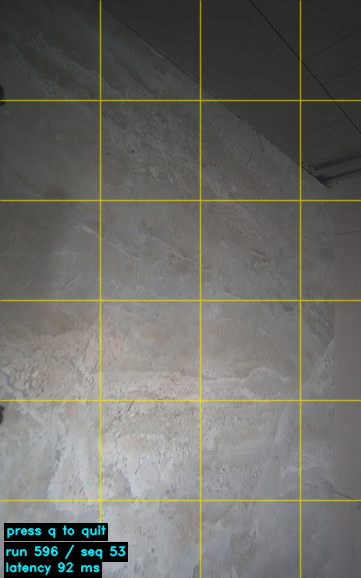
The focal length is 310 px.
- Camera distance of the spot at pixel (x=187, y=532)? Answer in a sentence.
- The camera is 233 millimetres from the spot at pixel (x=187, y=532).
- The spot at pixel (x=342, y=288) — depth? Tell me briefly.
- Close to 419 millimetres.
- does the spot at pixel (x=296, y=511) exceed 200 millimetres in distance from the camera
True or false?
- True.
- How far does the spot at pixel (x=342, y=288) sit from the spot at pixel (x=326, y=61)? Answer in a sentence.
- I'd say 264 millimetres.
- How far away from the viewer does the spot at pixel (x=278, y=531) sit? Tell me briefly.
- Somewhere near 297 millimetres.
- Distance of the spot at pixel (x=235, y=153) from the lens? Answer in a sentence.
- Its depth is about 291 millimetres.
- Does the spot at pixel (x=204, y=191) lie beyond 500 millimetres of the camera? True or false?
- False.
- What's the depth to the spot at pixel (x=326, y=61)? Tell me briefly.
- 295 millimetres from the camera.
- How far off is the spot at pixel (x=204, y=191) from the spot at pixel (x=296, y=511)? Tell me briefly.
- Roughly 304 millimetres in a straight line.
